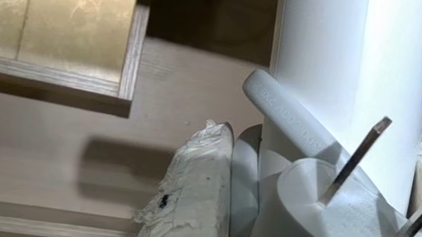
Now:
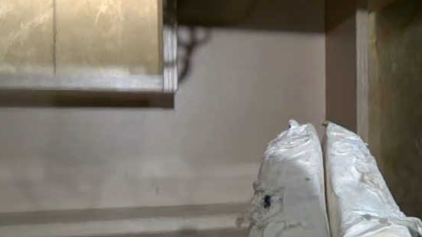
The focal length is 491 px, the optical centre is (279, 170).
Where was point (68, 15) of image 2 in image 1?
[43, 3]
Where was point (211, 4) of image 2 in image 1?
[189, 23]
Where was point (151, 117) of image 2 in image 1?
[103, 122]
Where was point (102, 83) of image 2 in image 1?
[57, 77]
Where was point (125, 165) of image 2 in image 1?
[68, 166]
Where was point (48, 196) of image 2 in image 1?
out of view
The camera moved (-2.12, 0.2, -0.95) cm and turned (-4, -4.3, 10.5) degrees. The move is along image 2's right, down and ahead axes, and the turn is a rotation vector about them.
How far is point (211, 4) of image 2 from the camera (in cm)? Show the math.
In image 1: (189, 23)
Lens distortion: small
Without the rotation = (189, 23) rotated by (4, 4.3, -10.5) degrees = (196, 3)
Parallax in x = 196 - 211 = -15 px
Pixels from centre = 196 - 279 = -83 px
Depth = (focal length * move right - pixels from centre * move ahead) / parallax = (491 * (-2.12) - (-83) * (-0.95)) / (-15) = (-1040.92 - 78.85) / (-15) = -1119.77 / (-15) = 74.7 cm
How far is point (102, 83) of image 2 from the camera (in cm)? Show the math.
In image 1: (57, 77)
Lens distortion: small
Without the rotation = (57, 77) rotated by (4, 4.3, -10.5) degrees = (81, 83)
Parallax in x = 81 - 102 = -21 px
Pixels from centre = 81 - 279 = -198 px
Depth = (focal length * move right - pixels from centre * move ahead) / parallax = (491 * (-2.12) - (-198) * (-0.95)) / (-21) = (-1040.92 - 188.1) / (-21) = -1229.02 / (-21) = 58.5 cm
